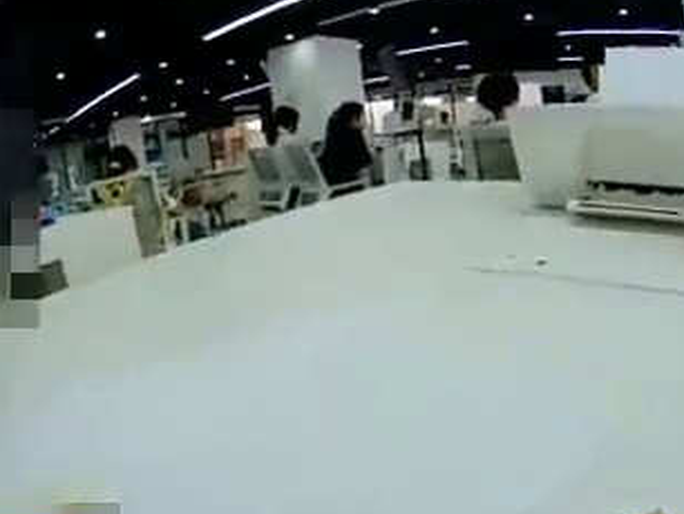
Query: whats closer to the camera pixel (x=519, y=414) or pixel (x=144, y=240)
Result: Pixel (x=519, y=414).
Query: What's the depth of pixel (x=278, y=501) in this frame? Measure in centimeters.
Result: 14.9 centimeters.
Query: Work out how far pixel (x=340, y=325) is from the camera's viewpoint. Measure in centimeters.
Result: 30.4 centimeters.
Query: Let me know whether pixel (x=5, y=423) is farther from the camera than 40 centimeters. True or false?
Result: False.
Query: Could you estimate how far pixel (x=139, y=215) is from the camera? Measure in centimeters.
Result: 236.4 centimeters.
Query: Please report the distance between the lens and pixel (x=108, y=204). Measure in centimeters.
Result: 230.8 centimeters.
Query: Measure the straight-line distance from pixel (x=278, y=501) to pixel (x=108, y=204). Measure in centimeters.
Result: 251.6 centimeters.
